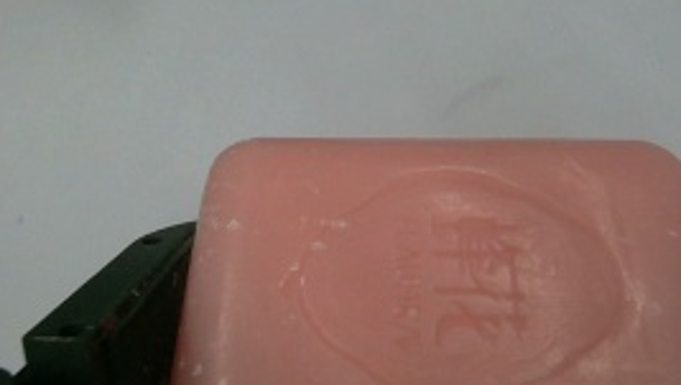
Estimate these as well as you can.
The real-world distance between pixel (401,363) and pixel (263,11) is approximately 132 millimeters.
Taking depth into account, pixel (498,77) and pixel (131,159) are 99 millimeters apart.
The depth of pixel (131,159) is 148 millimeters.
